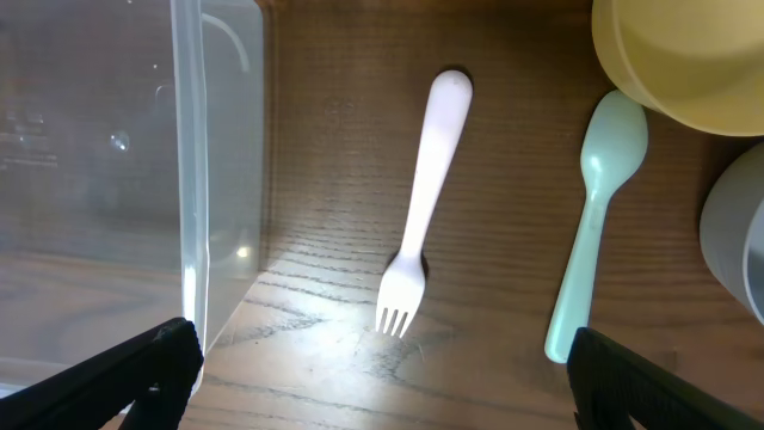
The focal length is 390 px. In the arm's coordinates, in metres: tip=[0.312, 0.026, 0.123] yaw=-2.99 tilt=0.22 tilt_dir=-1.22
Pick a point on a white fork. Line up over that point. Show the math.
White fork: pixel (417, 204)
Going straight down, the gripper lands at: (390, 225)
Error right in the picture ≈ 0.014 m
Error up in the picture ≈ 0.013 m
Picture right, in the arm's axes = (cos(yaw), sin(yaw)) = (cos(-2.99), sin(-2.99)) = (-0.989, -0.151)
Picture up, in the arm's axes = (-sin(yaw), cos(yaw)) = (0.151, -0.989)
Move = error right * picture right + error up * picture up = 0.014 * (-0.989, -0.151) + 0.013 * (0.151, -0.989) = (-0.012, -0.015) m
New position = tip + move = (0.312, 0.026) + (-0.012, -0.015) = (0.300, 0.011) m
Length of the move = sqrt((-0.012)^2 + (-0.015)^2) = 0.019 m
Already lined up (within 0.02 m)? 0.019 < 0.02, so yes
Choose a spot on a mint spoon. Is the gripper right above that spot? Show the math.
Mint spoon: pixel (597, 215)
Going straight down, the gripper lands at: (390, 225)
Error right in the picture ≈ 0.114 m
Error up in the picture ≈ 0.009 m
Picture right, in the arm's axes = (cos(yaw), sin(yaw)) = (cos(-2.99), sin(-2.99)) = (-0.989, -0.151)
Picture up, in the arm's axes = (-sin(yaw), cos(yaw)) = (0.151, -0.989)
Move = error right * picture right + error up * picture up = 0.114 * (-0.989, -0.151) + 0.009 * (0.151, -0.989) = (-0.111, -0.026) m
New position = tip + move = (0.312, 0.026) + (-0.111, -0.026) = (0.201, 0.000) m
Length of the move = sqrt((-0.111)^2 + (-0.026)^2) = 0.114 m
Lined up (within 0.02 m)? 0.114 >= 0.02, so no
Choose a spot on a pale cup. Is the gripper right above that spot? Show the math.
Pale cup: pixel (744, 239)
Going straight down, the gripper lands at: (390, 225)
Error right in the picture ≈ 0.158 m
Error up in the picture ≈ 0.008 m (as if seen from straight overhead; perspective puts the point's pixel below the landing spot)
Picture right, in the arm's axes = (cos(yaw), sin(yaw)) = (cos(-2.99), sin(-2.99)) = (-0.989, -0.151)
Picture up, in the arm's axes = (-sin(yaw), cos(yaw)) = (0.151, -0.989)
Move = error right * picture right + error up * picture up = 0.158 * (-0.989, -0.151) + 0.008 * (0.151, -0.989) = (-0.155, -0.032) m
New position = tip + move = (0.312, 0.026) + (-0.155, -0.032) = (0.157, -0.006) m
Length of the move = sqrt((-0.155)^2 + (-0.032)^2) = 0.158 m
Lined up (within 0.02 m)? 0.158 >= 0.02, so no
